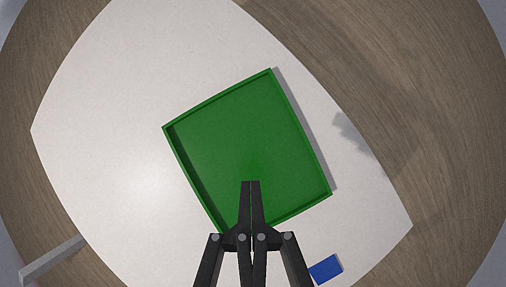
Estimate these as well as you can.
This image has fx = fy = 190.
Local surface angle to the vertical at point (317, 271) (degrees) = 90 degrees
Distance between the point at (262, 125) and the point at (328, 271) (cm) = 30 cm
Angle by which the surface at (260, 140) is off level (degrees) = 0 degrees
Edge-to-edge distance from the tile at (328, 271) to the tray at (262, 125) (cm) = 12 cm
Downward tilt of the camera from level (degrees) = 87 degrees
